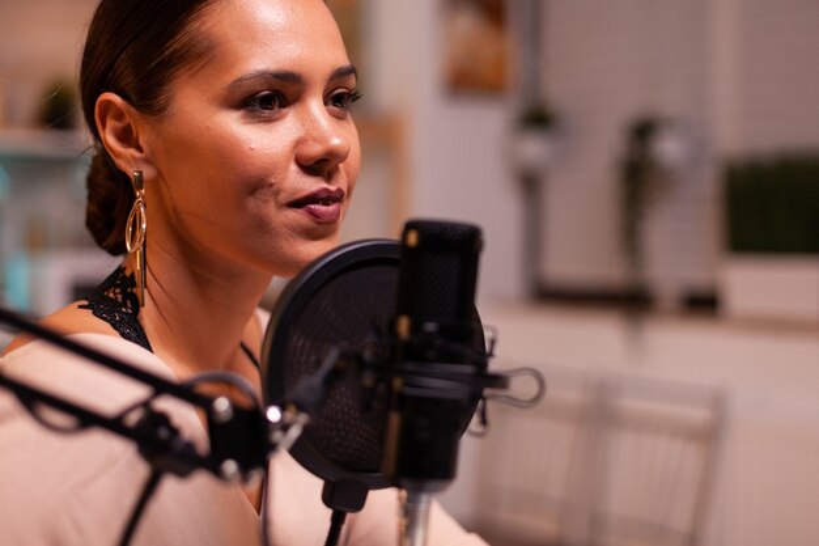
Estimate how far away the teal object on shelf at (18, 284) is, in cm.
386.7
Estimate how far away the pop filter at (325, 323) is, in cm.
68.9
